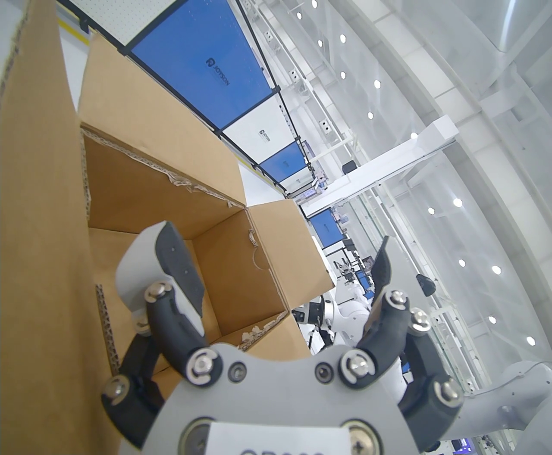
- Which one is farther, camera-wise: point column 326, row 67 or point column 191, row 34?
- point column 326, row 67
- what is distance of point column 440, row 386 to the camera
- about 0.06 m
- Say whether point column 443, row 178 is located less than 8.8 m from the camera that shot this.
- yep
